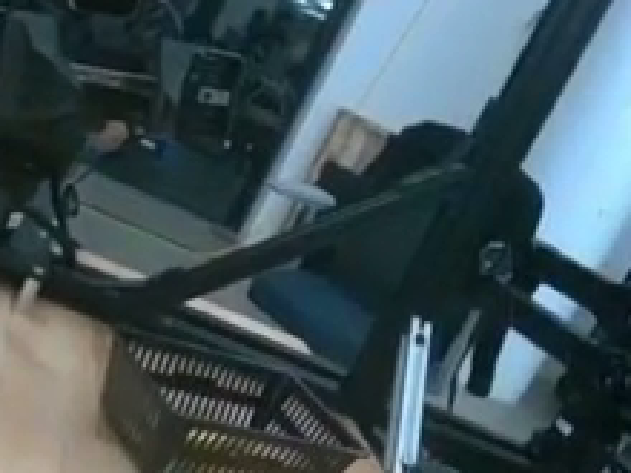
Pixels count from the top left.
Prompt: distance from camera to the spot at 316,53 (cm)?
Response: Approximately 376.2 centimeters

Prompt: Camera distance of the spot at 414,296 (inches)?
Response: Approximately 32.2 inches

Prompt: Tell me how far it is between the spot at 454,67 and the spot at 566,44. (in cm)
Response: Approximately 306.5 centimeters

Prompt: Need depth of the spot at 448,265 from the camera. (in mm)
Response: Approximately 808 millimeters

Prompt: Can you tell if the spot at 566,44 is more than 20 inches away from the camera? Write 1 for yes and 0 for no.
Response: 1

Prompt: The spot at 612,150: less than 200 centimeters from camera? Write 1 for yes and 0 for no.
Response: 0

